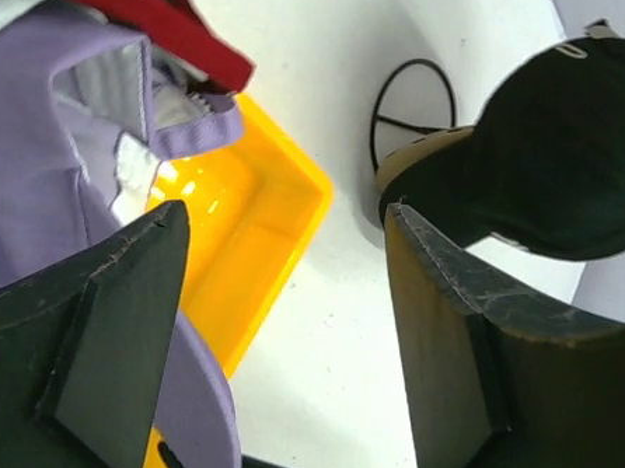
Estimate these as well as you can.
how far is the black cap at pixel (583,149) off the gripper centerline, left or right?
Answer:
Roughly 19.6 cm to the right.
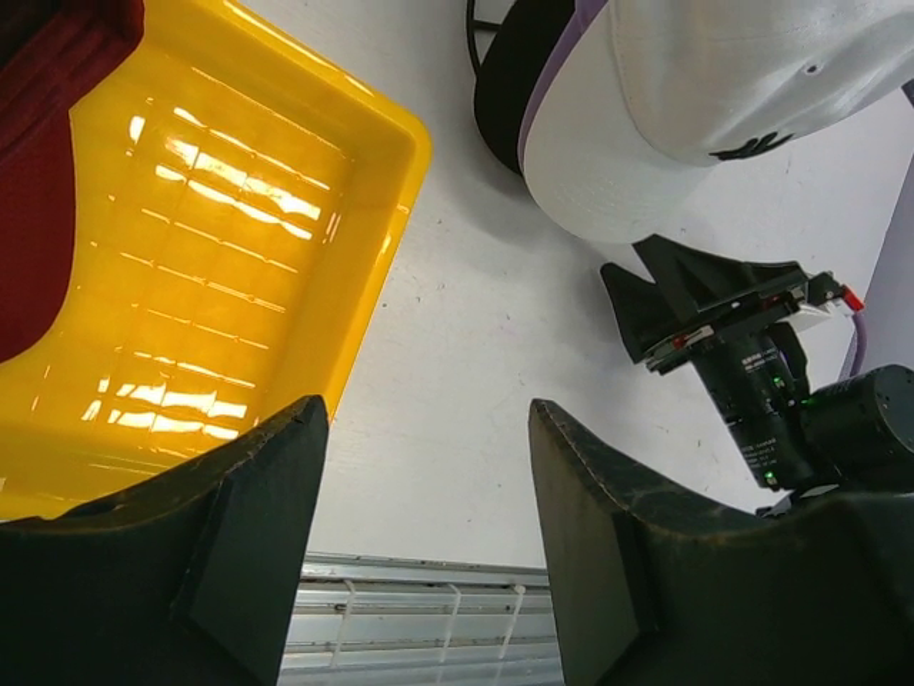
how far is the dark red cap at pixel (43,172) off the gripper centerline, left or right?
Answer:
Roughly 18.7 cm to the left.
